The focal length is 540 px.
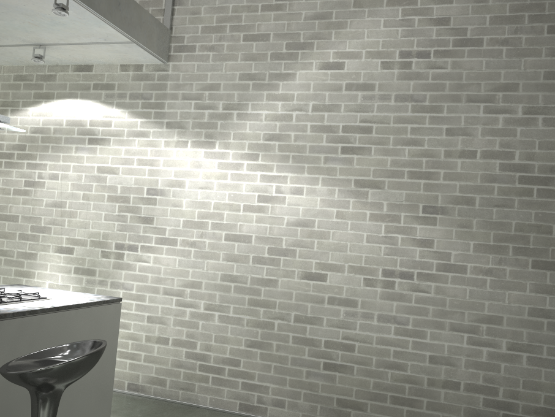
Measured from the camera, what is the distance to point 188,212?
15.8 ft

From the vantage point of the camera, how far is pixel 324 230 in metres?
4.44

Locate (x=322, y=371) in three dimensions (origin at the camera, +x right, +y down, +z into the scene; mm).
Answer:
(362, 1312, 4347)

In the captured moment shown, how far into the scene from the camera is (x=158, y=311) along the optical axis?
15.8ft

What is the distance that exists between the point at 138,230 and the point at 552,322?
3.46 m

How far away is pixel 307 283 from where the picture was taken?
4.44 meters

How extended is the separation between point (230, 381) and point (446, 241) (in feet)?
6.94

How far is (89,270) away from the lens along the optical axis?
505 centimetres

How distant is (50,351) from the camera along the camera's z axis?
2626 millimetres

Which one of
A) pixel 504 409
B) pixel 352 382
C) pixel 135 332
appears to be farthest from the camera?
pixel 135 332

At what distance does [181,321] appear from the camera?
4.74 meters

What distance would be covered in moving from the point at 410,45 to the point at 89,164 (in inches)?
121

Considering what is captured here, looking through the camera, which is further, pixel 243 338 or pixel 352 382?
pixel 243 338

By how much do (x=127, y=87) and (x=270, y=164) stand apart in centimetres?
161

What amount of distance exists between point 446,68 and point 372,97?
1.99ft

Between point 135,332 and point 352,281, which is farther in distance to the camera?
point 135,332

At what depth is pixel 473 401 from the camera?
4.01 metres

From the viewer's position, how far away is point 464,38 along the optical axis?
425cm

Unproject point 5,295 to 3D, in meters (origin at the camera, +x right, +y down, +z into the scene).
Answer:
(-1.58, 0.51, 3.15)

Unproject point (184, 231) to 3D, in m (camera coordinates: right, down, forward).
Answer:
(-0.82, 0.20, 4.80)

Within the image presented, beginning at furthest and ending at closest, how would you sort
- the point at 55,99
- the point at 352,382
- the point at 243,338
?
the point at 55,99, the point at 243,338, the point at 352,382

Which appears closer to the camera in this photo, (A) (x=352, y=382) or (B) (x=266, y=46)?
(A) (x=352, y=382)

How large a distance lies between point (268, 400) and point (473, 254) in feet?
6.62
